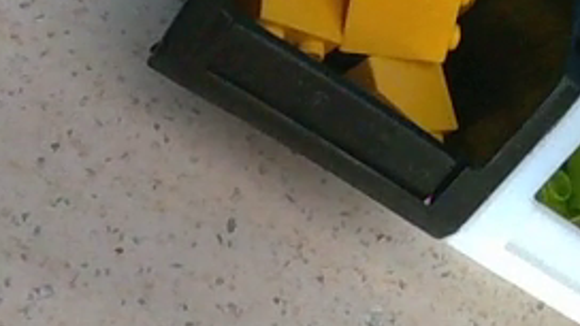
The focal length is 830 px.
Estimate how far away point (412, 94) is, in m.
0.287
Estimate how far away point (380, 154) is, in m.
0.263
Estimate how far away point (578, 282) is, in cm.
28.8
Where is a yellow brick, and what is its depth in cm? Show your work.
Position in the image: (414, 88)
Edges: (375, 57), (453, 113)
Size in pixels = √((453 − 375)² + (113 − 57)²) = 96 px
Physical size ≈ 3.5 cm
Distance = focal length × physical size ÷ size in pixels = 830 × 3.5 ÷ 96 = 30.3 cm
